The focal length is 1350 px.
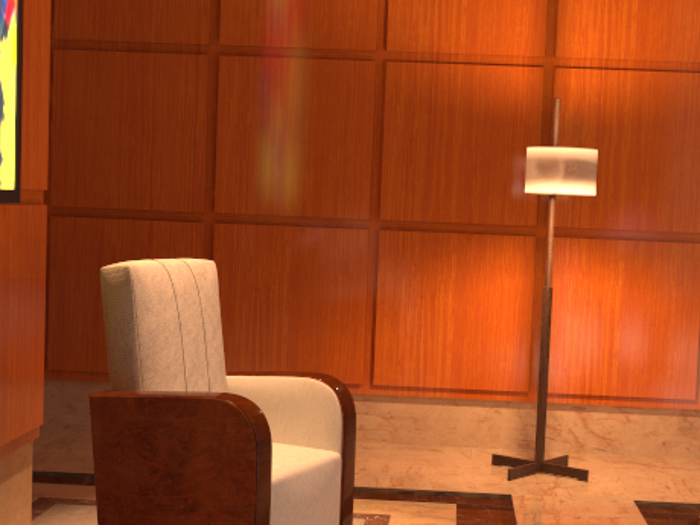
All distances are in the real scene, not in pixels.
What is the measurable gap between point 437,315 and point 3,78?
3.00m

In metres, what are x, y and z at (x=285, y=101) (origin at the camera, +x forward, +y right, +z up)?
(6.50, -0.31, 0.77)

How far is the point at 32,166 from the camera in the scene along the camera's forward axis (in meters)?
4.45

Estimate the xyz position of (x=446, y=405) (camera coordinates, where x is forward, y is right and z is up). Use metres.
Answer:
(6.55, 0.47, -0.70)

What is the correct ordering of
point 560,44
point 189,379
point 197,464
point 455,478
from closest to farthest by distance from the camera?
1. point 197,464
2. point 189,379
3. point 455,478
4. point 560,44

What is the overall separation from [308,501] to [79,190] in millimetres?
2925

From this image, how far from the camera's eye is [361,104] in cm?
647

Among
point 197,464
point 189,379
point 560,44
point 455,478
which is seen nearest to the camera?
point 197,464

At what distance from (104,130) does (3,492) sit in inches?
102

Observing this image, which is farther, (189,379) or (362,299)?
(362,299)

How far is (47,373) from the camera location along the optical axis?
6667mm

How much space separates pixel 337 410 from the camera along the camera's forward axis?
4.41 meters

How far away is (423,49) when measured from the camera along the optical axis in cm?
643

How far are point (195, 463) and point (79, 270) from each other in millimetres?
2891

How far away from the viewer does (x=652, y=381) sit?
6415 mm

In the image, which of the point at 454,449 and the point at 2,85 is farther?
the point at 454,449

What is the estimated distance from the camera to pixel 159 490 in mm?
3960

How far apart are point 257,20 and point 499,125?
126cm

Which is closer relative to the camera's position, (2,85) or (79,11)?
(2,85)

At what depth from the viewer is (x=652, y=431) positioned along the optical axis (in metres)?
6.48

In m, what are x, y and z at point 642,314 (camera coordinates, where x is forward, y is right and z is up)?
(6.40, 1.40, -0.25)

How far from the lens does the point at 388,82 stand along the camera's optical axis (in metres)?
6.46

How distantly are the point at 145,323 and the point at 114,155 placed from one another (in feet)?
8.52
